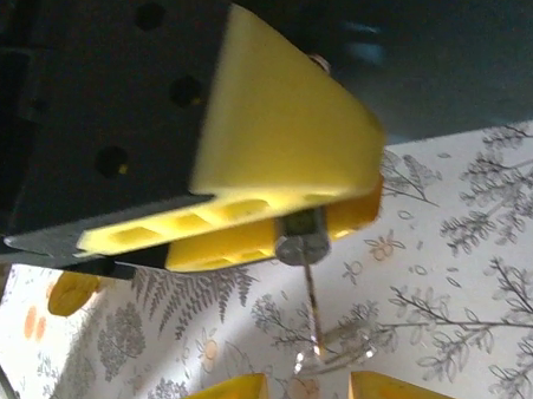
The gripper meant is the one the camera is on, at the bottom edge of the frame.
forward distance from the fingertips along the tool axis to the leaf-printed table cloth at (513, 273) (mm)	58
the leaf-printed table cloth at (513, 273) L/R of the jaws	right
